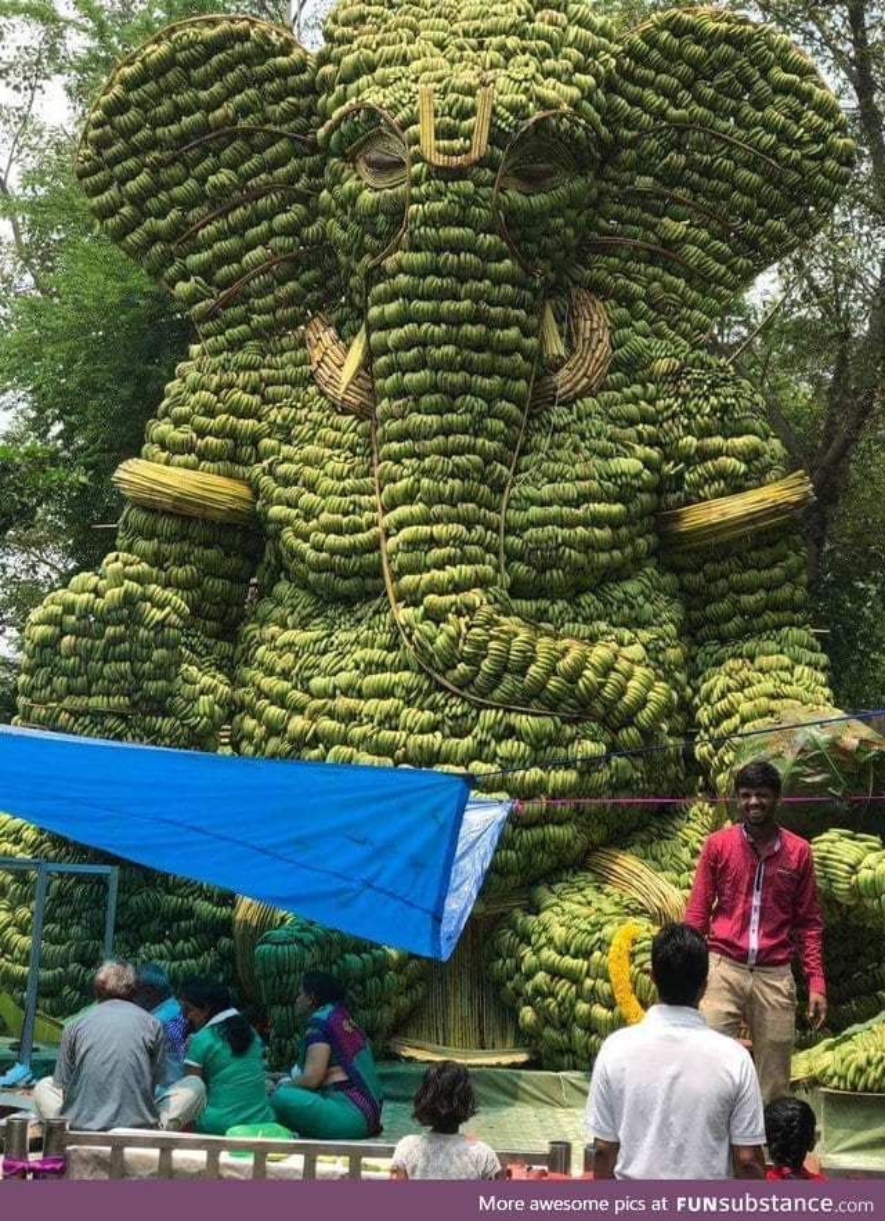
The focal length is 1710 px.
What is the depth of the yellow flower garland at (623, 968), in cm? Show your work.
Edge pixels: (625, 924), (627, 1024)
Real span ≈ 38.8 cm
Apparent span = sqrt((627 - 625)^2 + (1024 - 924)^2) = 100 px
Depth = focal length * real span / apparent span = 1710 * 38.8 / 100 = 663.5 cm
